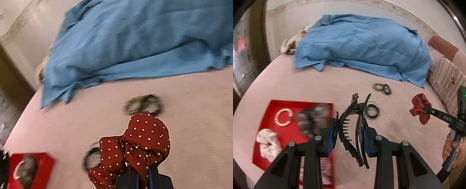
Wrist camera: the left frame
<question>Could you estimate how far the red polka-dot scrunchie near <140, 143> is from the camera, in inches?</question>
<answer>4.2</answer>
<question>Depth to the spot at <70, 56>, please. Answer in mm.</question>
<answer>571</answer>
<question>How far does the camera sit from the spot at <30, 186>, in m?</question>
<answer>0.261</answer>
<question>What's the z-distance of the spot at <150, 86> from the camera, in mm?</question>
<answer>390</answer>
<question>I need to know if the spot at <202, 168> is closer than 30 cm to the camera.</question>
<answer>Yes.</answer>
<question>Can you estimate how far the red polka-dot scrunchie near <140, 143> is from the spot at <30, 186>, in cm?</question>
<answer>31.4</answer>
